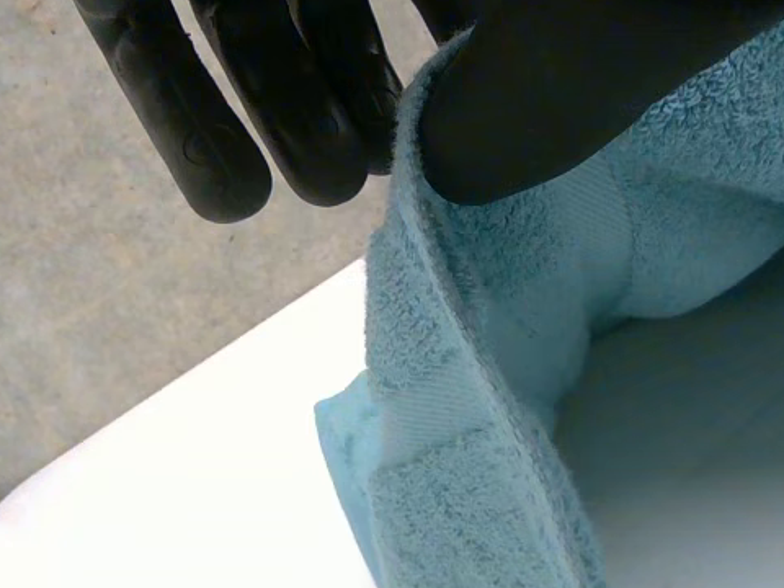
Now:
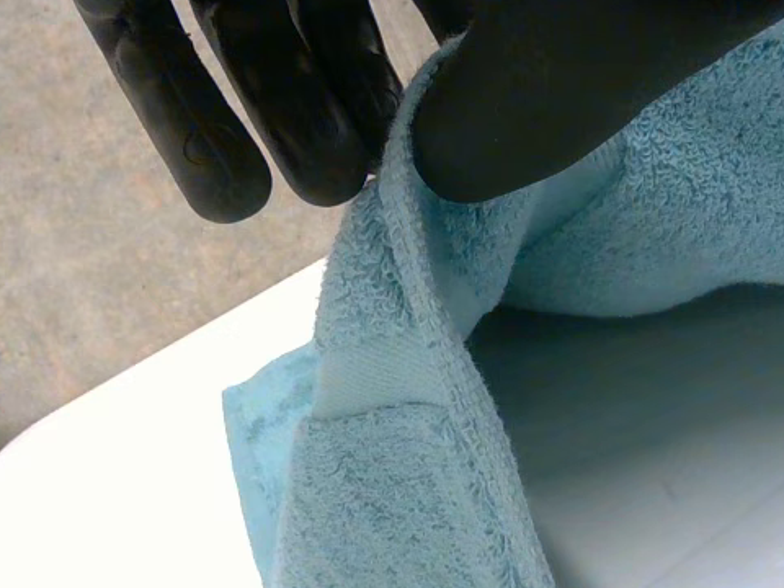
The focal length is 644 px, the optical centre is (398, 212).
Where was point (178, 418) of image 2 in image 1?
[164, 468]
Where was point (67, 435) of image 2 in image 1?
[57, 491]
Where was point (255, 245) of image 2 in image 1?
[229, 293]
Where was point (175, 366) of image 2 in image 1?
[158, 416]
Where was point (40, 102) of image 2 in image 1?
[14, 173]
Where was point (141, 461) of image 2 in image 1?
[130, 512]
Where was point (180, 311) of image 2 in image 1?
[160, 361]
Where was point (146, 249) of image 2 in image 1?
[123, 305]
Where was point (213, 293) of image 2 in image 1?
[190, 342]
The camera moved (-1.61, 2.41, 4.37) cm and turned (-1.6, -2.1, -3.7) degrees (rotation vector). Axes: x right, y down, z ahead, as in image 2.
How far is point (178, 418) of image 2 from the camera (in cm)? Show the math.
In image 1: (164, 468)
Lens distortion: small
With the camera's turn undone = (164, 468) rotated by (1.6, 2.1, 3.7) degrees = (178, 430)
Shift in y = 430 - 418 = 12 px
Pixels from centre = 430 - 212 = 218 px
Depth = (focal length * move down - pixels from centre * move ahead) / shift = (644 * 2.41 - 218 * 4.37) / 12 = (1552.04 - 952.66) / 12 = 599.38 / 12 = 49.9 cm
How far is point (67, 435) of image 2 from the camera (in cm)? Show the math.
In image 1: (57, 491)
Lens distortion: small
With the camera's turn undone = (57, 491) rotated by (1.6, 2.1, 3.7) degrees = (74, 444)
Shift in y = 444 - 435 = 9 px, too small to triangulate
Depth: about 57.0 cm
